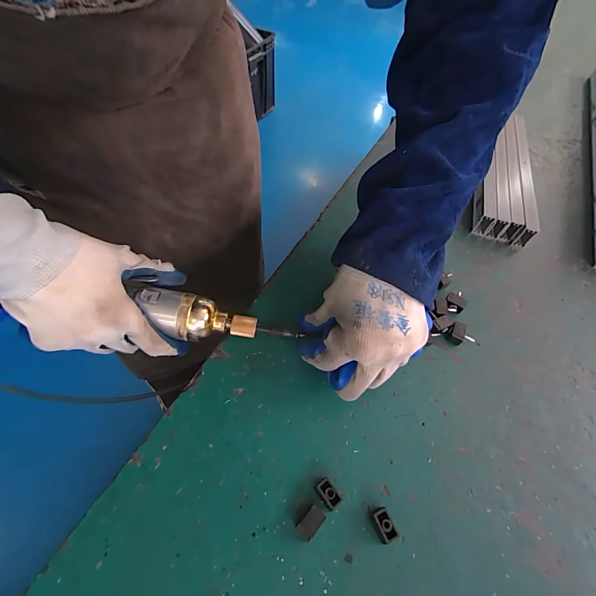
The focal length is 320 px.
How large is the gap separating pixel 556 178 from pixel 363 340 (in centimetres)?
48.2

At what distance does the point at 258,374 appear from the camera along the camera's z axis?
27.8 cm

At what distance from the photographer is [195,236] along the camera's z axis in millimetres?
488

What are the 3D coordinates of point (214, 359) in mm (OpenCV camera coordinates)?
(-72, 53, 283)

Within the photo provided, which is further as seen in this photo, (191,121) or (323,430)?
(191,121)

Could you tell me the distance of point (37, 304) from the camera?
224 mm

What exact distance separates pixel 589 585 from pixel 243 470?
0.242 m

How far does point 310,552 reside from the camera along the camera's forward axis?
0.697 feet

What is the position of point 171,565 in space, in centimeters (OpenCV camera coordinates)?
(-8.0, 16.8, 20.4)

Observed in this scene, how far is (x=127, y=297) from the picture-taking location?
0.804 feet

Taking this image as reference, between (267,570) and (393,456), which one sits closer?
(267,570)

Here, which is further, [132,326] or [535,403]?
[535,403]

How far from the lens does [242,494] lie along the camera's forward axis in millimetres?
229

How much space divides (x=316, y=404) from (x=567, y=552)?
197mm

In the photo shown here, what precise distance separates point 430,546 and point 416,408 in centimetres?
9.2

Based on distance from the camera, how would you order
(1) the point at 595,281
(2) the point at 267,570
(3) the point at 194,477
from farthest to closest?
(1) the point at 595,281 > (3) the point at 194,477 > (2) the point at 267,570

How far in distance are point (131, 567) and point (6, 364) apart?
3.997ft

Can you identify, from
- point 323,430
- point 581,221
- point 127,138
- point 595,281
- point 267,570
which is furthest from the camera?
point 581,221

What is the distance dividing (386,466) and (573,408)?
0.180 m

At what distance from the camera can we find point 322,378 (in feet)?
0.917

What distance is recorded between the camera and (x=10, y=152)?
32.9 centimetres

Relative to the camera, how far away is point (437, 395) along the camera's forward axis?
277 millimetres

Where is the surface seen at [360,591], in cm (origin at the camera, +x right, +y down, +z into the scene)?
(3.9, 18.5, 20.3)
